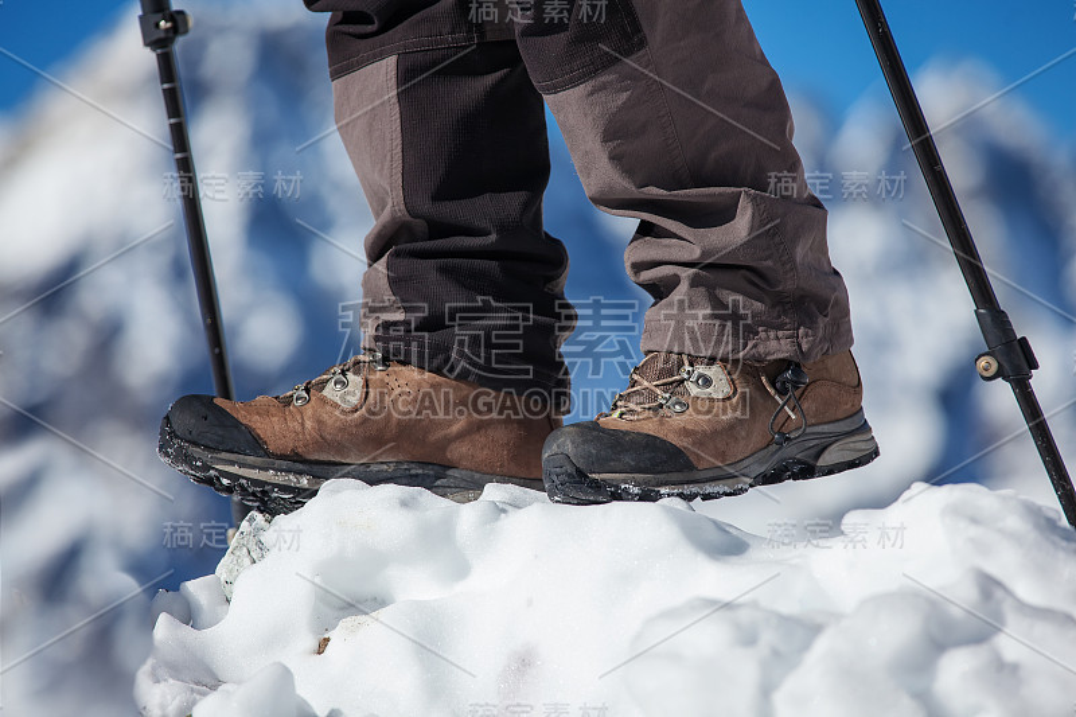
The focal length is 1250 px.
Not the length, the width: how wide is the trekking pole shaft seen at column 194, row 223?
Answer:
0.014 meters
Give the true size of the brown leather hiking boot seen at column 359, row 435 along its longest axis.
A. 0.276 meters
B. 0.117 meters
C. 0.180 meters
D. 0.422 meters
Answer:
A.
How far is it from the boot sole seen at column 311, row 476 over to the brown leather hiking boot seen at column 359, row 435?
A. 0.028 meters
B. 0.044 meters
Answer:
B.
the depth at the boot sole seen at column 311, row 476?
A. 1.800 meters
B. 0.866 meters
Answer:
B.
From the camera, how far is the brown leather hiking boot seen at column 359, row 435?
A. 0.349 meters
B. 1.363 meters
C. 0.865 meters
D. 0.550 meters
Answer:
C.
